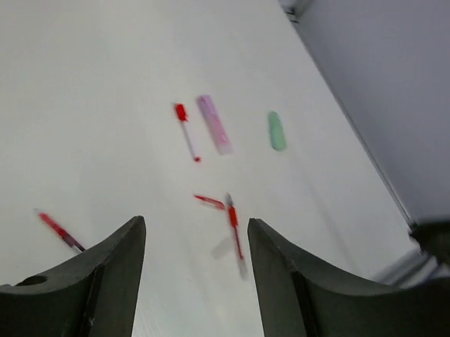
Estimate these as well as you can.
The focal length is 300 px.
<question>Pulling a string tight with the red pen located at column 49, row 220 as the anchor and the red cap located at column 179, row 107 as the far end, which way does it stretch in the image, right or left?
A) left
B) right</question>
<answer>B</answer>
<question>Would at least one of these be false in the camera view: 'the red pen located at column 49, row 220 is right of the gripper', 'the gripper is left of the red pen located at column 49, row 220'?
A) yes
B) no</question>
<answer>A</answer>
